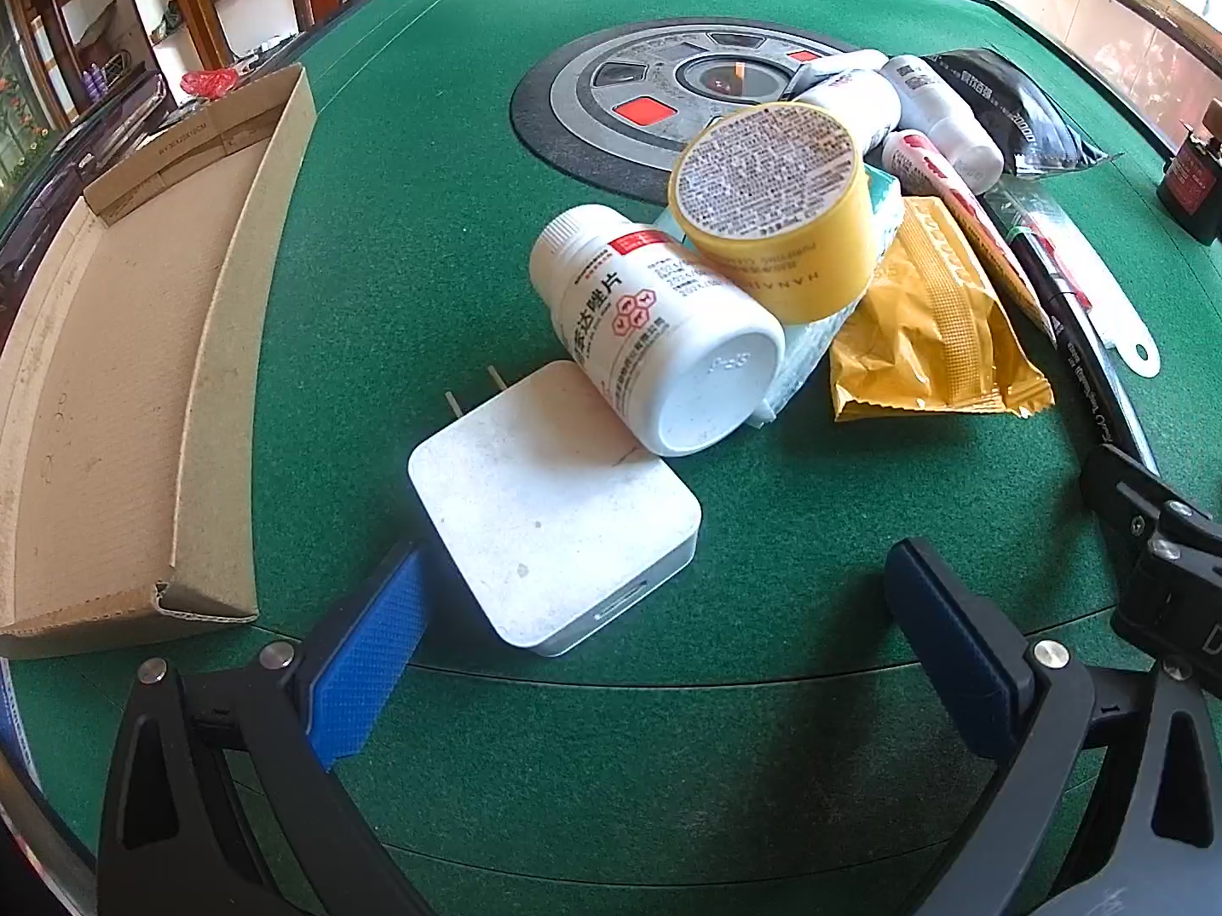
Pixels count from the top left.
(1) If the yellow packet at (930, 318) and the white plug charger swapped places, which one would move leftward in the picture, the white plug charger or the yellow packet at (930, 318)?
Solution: the yellow packet
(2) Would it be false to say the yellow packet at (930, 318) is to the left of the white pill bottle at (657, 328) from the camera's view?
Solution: yes
